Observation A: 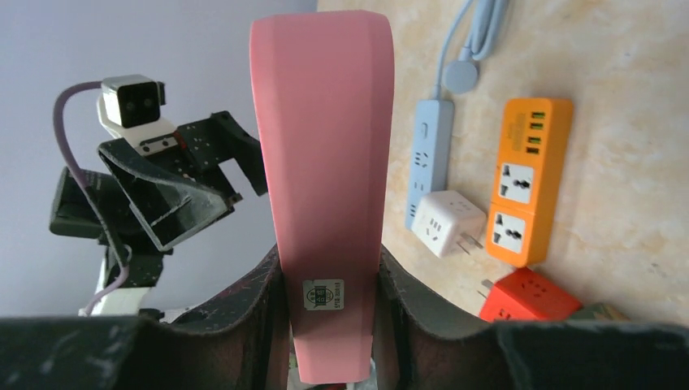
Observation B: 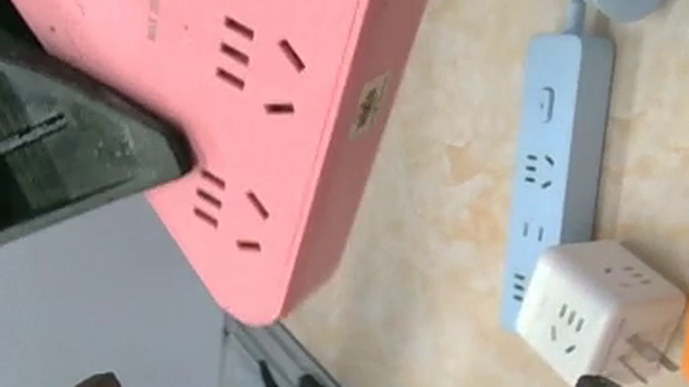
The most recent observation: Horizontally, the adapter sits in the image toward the right.
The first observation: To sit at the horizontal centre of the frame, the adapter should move left.
